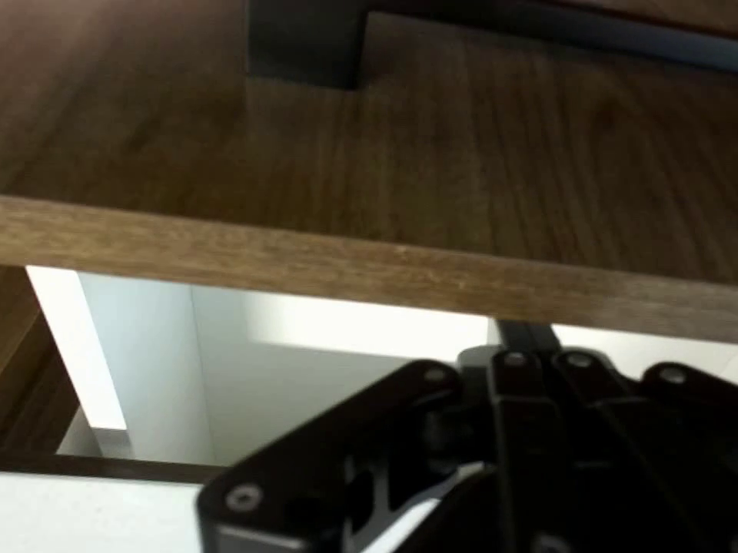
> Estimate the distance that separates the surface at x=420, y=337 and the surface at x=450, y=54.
150 millimetres
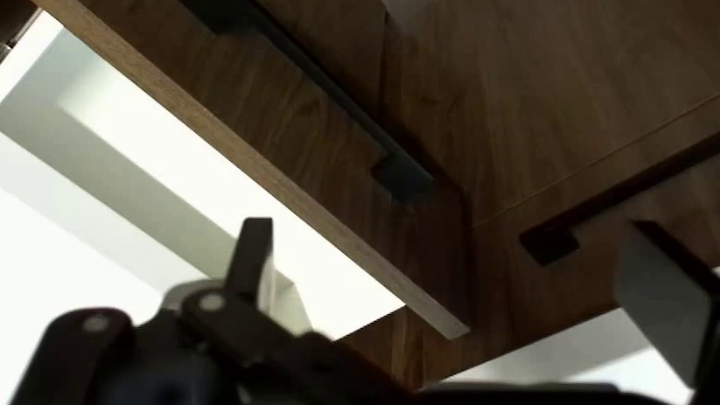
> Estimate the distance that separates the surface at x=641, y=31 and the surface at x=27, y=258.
570 millimetres
